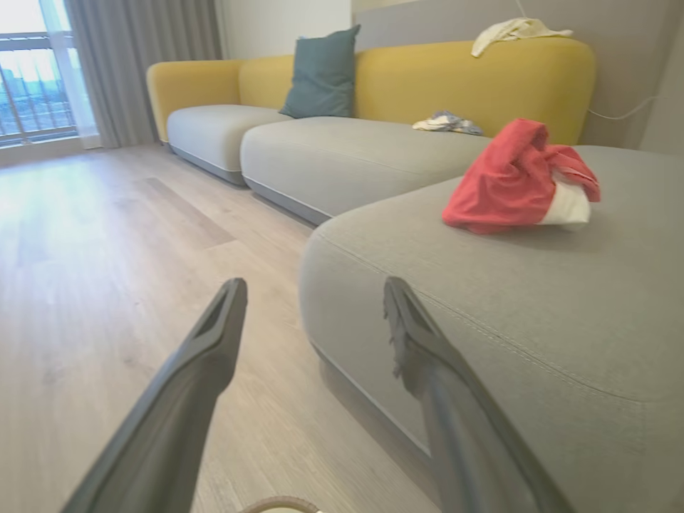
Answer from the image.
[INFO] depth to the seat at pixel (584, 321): 14.4 in
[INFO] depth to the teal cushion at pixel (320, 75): 68.2 in
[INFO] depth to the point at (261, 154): 60.3 in
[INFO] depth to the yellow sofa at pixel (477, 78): 50.3 in
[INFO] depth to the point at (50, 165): 96.1 in
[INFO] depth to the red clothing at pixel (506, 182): 19.0 in
